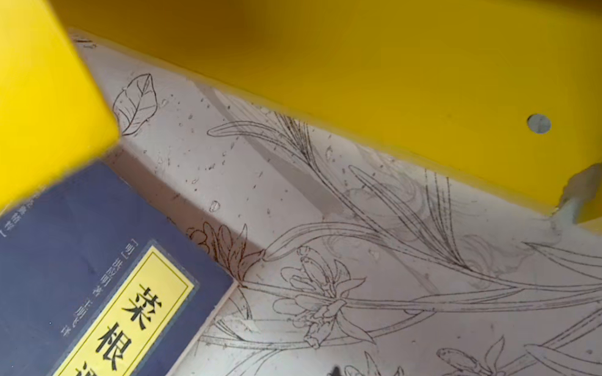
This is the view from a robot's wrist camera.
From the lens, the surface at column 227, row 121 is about 243 millimeters away.
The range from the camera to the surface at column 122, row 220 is 200 millimeters.
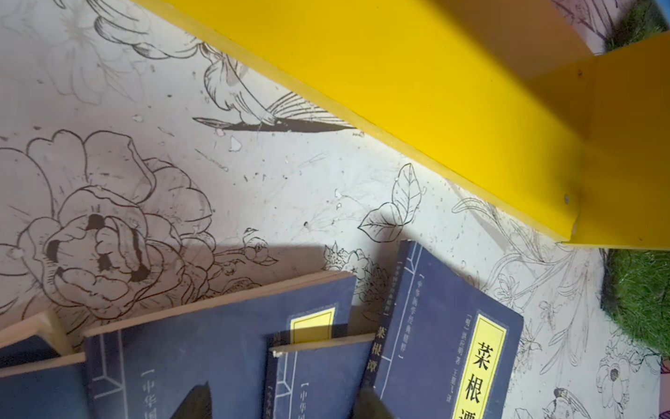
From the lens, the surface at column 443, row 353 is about 217 millimeters away.
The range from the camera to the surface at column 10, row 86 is 109 millimeters.
